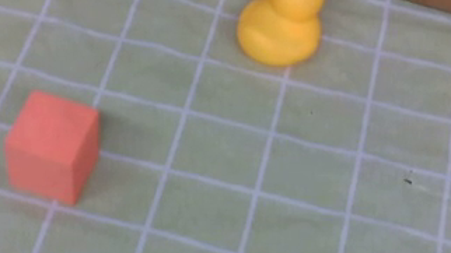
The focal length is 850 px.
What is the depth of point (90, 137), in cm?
41.0
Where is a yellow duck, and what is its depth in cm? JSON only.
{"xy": [280, 30], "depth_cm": 46.7}
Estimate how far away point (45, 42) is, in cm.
47.7
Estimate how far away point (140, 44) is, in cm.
48.2
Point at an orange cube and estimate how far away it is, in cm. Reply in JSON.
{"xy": [53, 137], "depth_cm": 40.0}
